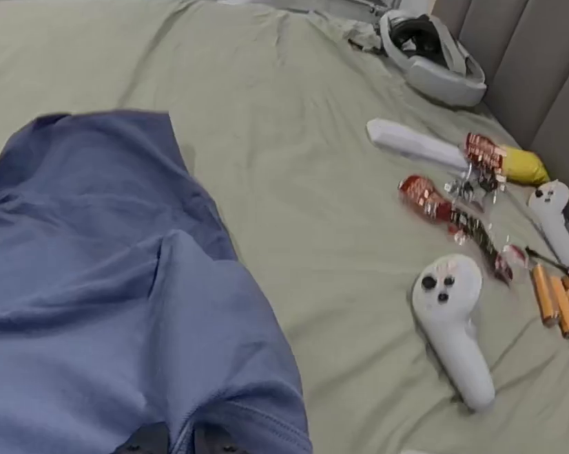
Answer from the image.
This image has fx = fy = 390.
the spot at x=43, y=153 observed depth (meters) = 0.312
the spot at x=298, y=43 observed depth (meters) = 0.698
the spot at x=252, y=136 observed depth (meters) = 0.444
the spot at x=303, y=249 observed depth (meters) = 0.348
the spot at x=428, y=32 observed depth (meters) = 0.744
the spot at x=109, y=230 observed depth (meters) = 0.284
